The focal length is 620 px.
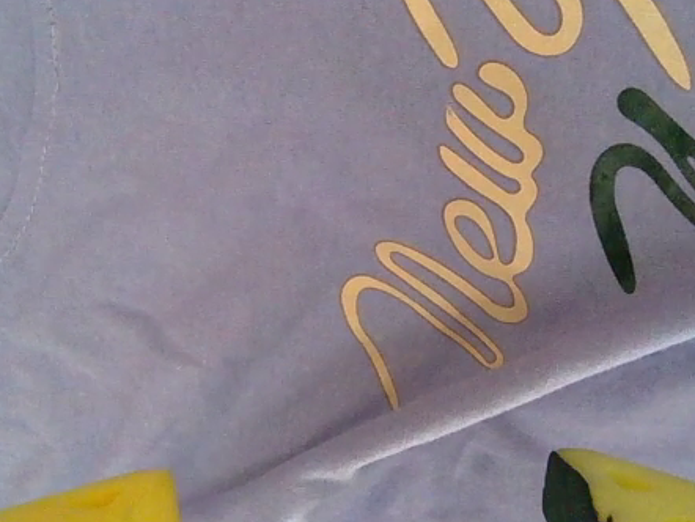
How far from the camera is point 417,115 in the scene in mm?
131

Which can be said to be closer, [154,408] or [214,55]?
[214,55]

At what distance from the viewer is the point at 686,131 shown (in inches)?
4.69

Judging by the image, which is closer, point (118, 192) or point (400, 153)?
point (400, 153)

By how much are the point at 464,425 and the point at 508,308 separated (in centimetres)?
3.1

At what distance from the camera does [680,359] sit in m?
0.134

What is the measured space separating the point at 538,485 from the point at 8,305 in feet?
0.502

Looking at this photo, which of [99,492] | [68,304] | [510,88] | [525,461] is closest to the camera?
[99,492]

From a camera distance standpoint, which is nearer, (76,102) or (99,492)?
(99,492)

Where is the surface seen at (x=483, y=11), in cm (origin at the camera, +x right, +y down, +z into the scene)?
(2.7, -4.9, 12.1)

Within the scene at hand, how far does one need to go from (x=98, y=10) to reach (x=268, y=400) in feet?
0.343

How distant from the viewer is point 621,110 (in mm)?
121

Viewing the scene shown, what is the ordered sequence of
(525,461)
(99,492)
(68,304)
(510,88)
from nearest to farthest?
(99,492) < (510,88) < (525,461) < (68,304)

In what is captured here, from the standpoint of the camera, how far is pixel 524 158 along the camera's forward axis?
12.9cm

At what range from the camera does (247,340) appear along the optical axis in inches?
6.34

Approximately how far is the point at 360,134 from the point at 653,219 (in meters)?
0.064

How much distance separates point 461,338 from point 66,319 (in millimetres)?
110

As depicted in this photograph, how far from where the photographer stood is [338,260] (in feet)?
0.482

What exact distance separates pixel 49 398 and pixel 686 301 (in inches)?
6.85

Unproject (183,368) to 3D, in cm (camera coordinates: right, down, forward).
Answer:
(-4.5, 2.9, 16.9)

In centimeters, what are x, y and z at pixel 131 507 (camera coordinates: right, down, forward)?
(-2.7, 3.1, 7.8)

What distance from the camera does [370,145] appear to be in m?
0.136

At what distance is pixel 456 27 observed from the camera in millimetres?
123
